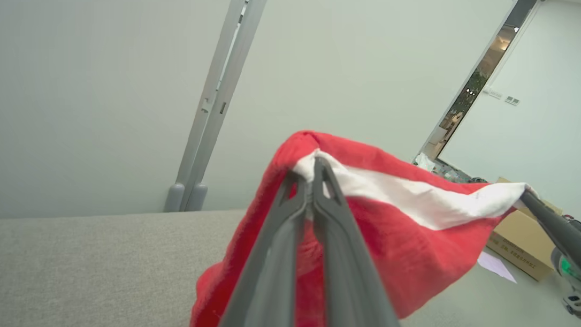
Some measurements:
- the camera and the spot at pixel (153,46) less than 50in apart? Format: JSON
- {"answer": true}
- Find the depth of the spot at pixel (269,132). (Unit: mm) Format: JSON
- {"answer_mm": 811}
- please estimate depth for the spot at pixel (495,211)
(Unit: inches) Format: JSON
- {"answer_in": 8.3}
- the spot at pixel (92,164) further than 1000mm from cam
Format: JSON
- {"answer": false}
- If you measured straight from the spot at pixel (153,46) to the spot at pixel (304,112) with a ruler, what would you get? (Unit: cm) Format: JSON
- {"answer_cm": 45.4}
